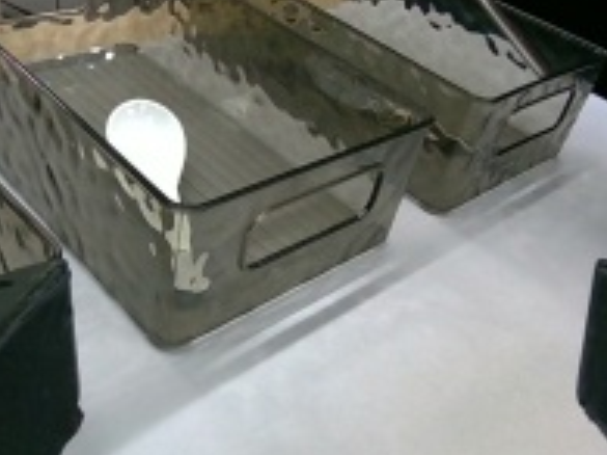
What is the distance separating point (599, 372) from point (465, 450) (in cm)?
19.1

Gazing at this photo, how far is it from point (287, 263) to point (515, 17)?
291mm

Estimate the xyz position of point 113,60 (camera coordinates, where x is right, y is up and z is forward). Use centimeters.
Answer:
(-13.2, 11.6, 46.8)

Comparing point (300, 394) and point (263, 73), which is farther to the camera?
point (263, 73)

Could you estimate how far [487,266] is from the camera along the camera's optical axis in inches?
14.63

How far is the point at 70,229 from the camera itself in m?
0.304

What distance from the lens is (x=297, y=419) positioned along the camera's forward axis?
0.266m

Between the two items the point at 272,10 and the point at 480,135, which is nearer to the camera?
the point at 480,135

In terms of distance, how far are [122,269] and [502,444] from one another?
0.172 metres

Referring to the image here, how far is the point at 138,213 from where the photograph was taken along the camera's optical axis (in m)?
0.250

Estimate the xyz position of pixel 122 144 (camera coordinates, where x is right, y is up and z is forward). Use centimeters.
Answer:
(-9.7, 4.4, 35.9)

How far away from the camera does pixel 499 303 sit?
349 mm

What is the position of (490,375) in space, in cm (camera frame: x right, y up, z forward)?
(8.4, -6.7, 30.6)

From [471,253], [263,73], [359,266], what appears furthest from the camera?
[263,73]

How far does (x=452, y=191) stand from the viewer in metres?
0.391

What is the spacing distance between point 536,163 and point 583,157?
0.177 feet

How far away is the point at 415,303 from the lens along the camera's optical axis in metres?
0.335

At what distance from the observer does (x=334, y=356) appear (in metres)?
0.297

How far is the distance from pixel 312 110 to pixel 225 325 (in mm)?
144

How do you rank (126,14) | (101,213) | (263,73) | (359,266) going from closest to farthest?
(101,213) → (359,266) → (263,73) → (126,14)

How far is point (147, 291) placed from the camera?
26.8cm

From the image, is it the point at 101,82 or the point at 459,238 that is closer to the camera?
the point at 459,238

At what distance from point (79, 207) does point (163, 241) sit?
0.065 meters
